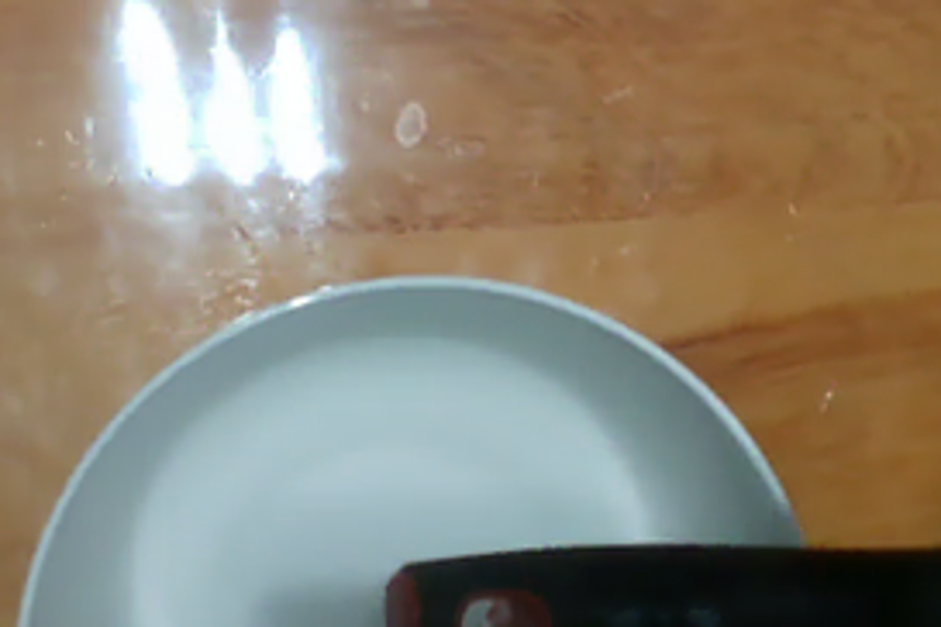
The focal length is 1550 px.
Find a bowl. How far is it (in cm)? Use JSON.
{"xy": [422, 415], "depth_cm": 41.6}
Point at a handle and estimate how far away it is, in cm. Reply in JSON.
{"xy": [684, 604], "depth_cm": 31.1}
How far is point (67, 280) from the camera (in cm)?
43.2
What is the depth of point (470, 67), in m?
0.436
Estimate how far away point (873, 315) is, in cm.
44.1
